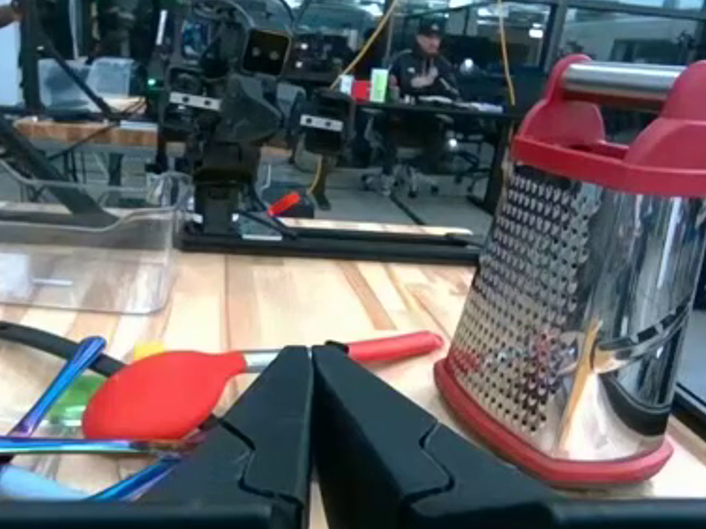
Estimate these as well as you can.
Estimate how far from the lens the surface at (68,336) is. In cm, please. About 49.7 centimetres
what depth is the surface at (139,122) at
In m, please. About 1.725 metres
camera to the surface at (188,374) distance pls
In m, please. About 0.408 metres
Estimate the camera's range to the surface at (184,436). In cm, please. About 38.2 centimetres
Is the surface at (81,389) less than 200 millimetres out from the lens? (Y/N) N
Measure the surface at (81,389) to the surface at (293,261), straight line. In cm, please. About 37.3 centimetres
